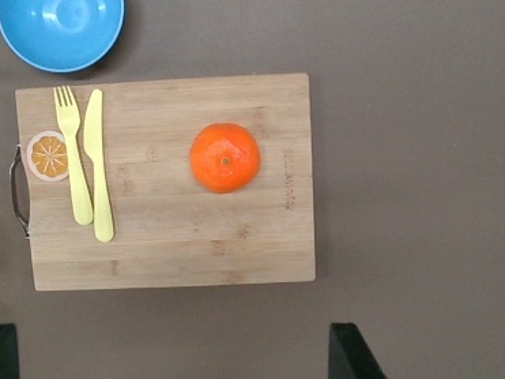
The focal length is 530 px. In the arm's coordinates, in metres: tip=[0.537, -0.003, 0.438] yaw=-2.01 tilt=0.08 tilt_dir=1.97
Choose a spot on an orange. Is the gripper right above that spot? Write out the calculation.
Orange: at (223, 153)
Going straight down, the gripper lands at: (217, 143)
Offset right in the image ≈ 0.007 m
Offset up in the image ≈ -0.010 m
Image right, in the arm's axes = (cos(yaw), sin(yaw)) = (cos(-2.01), sin(-2.01)) = (-0.425, -0.905)
Image up, in the arm's axes = (-sin(yaw), cos(yaw)) = (0.905, -0.425)
Move = offset right × image right + offset up × image up = 0.007 × (-0.425, -0.905) + (-0.010) × (0.905, -0.425) = (-0.012, -0.002) m
Goal = tip + move = (0.537, -0.003) + (-0.012, -0.002) = (0.525, -0.005) m
Distance to move = √((-0.012)² + (-0.002)²) = 0.012 m
Lined up (within 0.02 m)? 0.012 < 0.02, so yes
